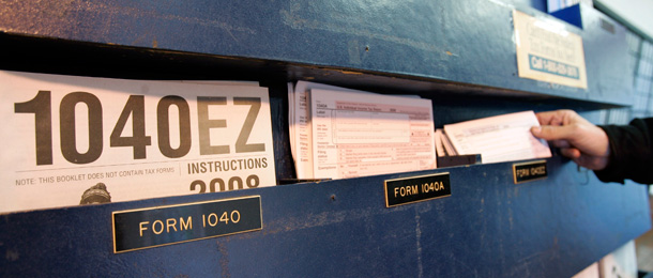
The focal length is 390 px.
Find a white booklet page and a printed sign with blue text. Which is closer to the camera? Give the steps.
White booklet page: at (369, 134), depth ≈ 65.1 cm
Printed sign with blue text: at (548, 51), depth ≈ 89.5 cm
Comparison: 65.1 < 89.5
Closer: white booklet page
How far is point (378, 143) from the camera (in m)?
0.66
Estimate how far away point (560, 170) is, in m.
0.91
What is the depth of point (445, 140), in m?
0.79
